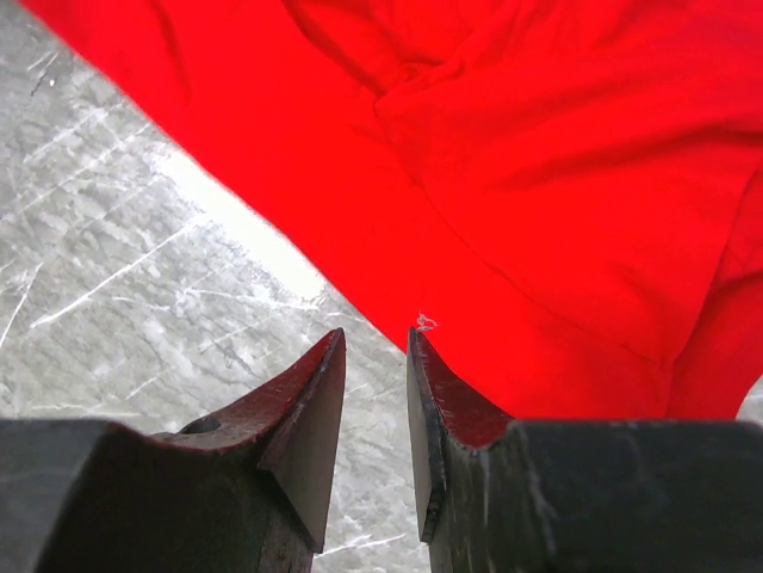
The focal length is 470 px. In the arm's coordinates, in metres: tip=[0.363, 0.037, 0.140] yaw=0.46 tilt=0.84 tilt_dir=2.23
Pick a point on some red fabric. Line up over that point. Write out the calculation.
Red fabric: pixel (518, 172)
Spot straight below the gripper: (429, 305)
Error right in the image ~ 0.048 m
Error up in the image ~ 0.072 m
Image right, in the arm's axes = (cos(yaw), sin(yaw)) = (cos(0.46), sin(0.46)) = (0.896, 0.444)
Image up, in the arm's axes = (-sin(yaw), cos(yaw)) = (-0.444, 0.896)
Move = error right * image right + error up * image up = 0.048 * (0.896, 0.444) + 0.072 * (-0.444, 0.896) = (0.011, 0.086) m
New position = tip + move = (0.363, 0.037) + (0.011, 0.086) = (0.374, 0.123) m
Length of the move = sqrt(0.011**2 + 0.086**2) = 0.087 m
Lined up before the move (within 0.02 m)? 0.087 >= 0.02, so no
